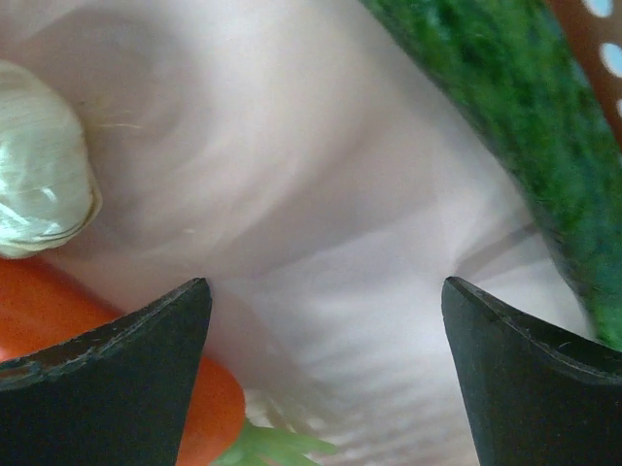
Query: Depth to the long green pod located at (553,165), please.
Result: 9.8 cm
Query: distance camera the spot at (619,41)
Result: 8.4 cm
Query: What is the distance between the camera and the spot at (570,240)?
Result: 11.0 cm
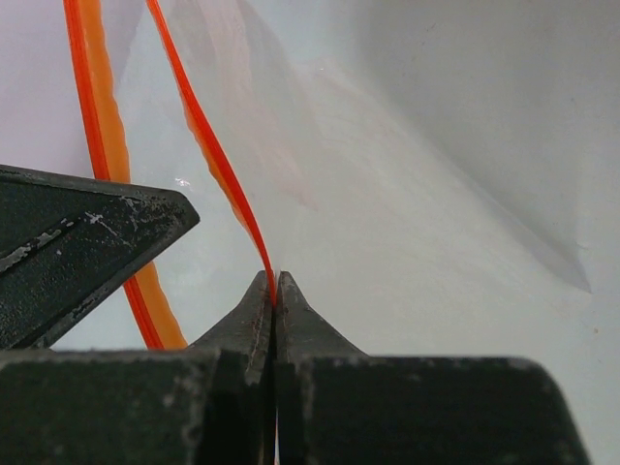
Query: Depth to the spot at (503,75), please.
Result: 32.3 cm
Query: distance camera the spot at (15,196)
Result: 11.0 cm
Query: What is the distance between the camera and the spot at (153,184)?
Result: 52.2 cm
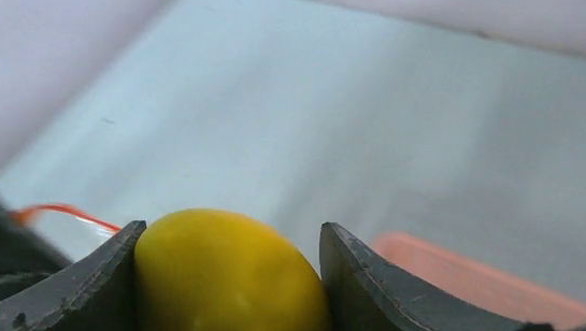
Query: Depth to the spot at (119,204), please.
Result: 57.2 cm
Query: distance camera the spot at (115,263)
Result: 10.1 cm
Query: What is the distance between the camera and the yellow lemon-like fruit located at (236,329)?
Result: 10.2 cm
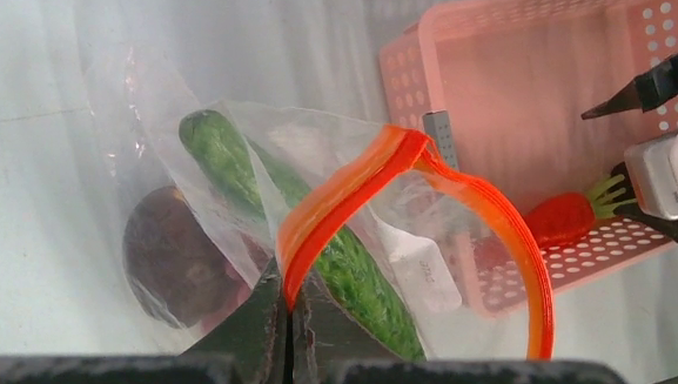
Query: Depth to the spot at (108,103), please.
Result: 32.2 cm
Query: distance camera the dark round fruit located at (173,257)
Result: 30.6 cm
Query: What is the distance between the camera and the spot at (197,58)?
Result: 34.5 cm
